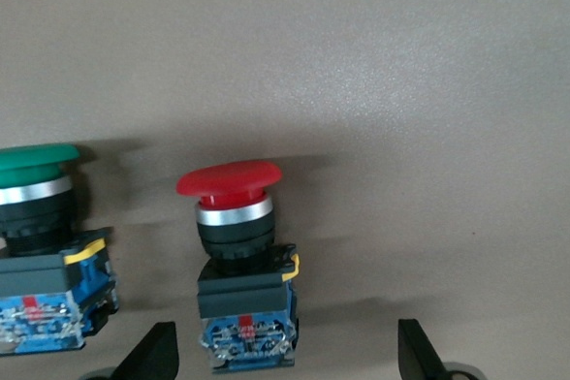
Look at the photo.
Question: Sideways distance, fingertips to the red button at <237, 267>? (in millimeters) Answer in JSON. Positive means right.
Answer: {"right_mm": -19}

